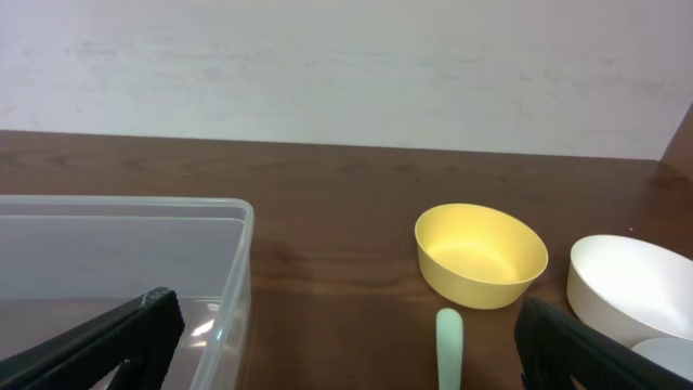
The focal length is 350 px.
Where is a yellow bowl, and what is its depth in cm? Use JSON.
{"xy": [481, 255], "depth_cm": 37.9}
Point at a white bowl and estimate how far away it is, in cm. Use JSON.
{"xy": [635, 287], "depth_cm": 33.1}
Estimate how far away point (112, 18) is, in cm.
50.5
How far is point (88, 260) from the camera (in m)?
0.285
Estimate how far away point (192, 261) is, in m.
0.290
